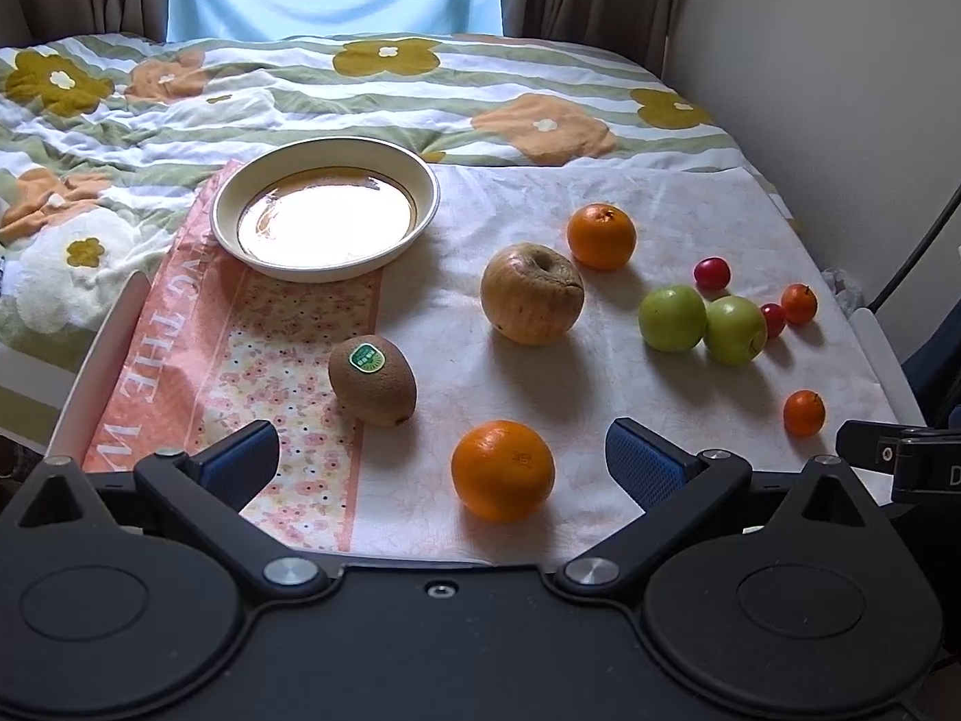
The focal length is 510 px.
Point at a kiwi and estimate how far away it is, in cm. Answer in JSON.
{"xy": [370, 375], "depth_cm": 30.2}
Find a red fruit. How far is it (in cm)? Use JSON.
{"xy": [712, 273], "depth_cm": 41.0}
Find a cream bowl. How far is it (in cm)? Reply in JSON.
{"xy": [385, 161], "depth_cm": 48.7}
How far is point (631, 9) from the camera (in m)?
1.38
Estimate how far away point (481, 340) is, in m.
0.37
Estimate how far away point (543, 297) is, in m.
0.33
